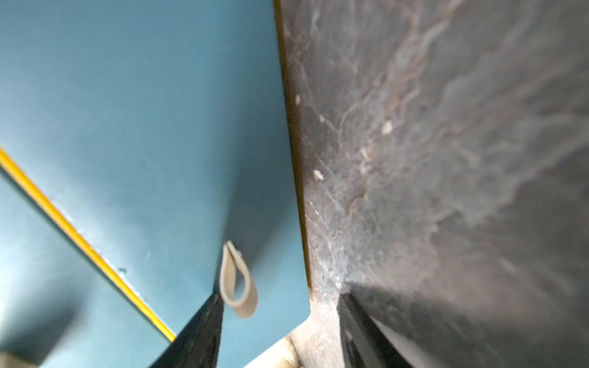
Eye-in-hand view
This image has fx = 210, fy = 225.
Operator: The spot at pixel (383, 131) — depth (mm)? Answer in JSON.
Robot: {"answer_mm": 48}
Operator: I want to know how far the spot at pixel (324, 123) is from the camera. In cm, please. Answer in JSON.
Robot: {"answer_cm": 6.3}
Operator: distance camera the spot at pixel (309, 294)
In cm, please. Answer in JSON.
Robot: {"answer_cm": 14.0}
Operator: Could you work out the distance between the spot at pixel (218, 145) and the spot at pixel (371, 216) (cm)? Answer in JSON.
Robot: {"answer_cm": 5.2}
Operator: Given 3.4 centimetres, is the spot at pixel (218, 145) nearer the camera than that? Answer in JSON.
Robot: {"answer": false}
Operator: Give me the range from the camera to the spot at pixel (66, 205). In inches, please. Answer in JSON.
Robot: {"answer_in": 2.1}
